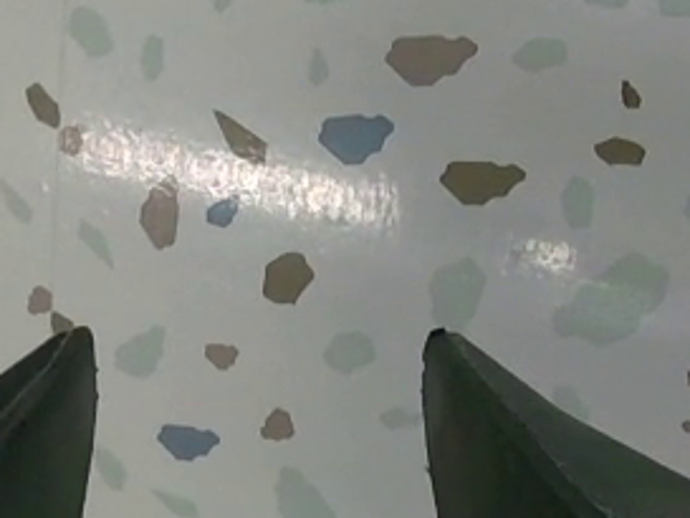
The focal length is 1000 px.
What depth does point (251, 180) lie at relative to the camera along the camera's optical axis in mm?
254

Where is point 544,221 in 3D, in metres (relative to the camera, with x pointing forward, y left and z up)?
(0.231, -0.045, 0.009)

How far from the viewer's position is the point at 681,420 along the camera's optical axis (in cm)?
23.2

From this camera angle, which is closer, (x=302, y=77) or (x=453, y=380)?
(x=453, y=380)

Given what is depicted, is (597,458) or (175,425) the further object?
(175,425)

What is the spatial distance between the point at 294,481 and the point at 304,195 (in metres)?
0.080

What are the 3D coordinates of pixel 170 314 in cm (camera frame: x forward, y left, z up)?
(27.3, 4.9, -1.5)

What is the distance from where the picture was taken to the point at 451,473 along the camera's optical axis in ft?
0.424

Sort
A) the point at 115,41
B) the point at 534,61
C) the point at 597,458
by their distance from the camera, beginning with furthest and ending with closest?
the point at 115,41
the point at 534,61
the point at 597,458

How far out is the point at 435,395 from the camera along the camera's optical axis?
0.141m

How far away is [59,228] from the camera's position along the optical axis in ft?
0.917

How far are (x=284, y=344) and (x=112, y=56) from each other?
0.089 m

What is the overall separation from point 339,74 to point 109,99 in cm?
6.6

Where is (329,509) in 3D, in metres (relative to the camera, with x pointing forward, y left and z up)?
(0.271, 0.005, -0.068)

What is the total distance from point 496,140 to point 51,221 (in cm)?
13.0

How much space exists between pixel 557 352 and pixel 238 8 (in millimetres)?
113

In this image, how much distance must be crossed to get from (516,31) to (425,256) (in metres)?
0.057

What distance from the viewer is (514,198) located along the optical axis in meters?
0.232

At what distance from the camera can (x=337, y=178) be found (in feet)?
0.807

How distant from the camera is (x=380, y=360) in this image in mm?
254

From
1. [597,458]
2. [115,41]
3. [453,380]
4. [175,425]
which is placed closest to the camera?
[597,458]

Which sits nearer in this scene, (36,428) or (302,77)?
(36,428)

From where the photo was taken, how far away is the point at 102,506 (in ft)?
0.984
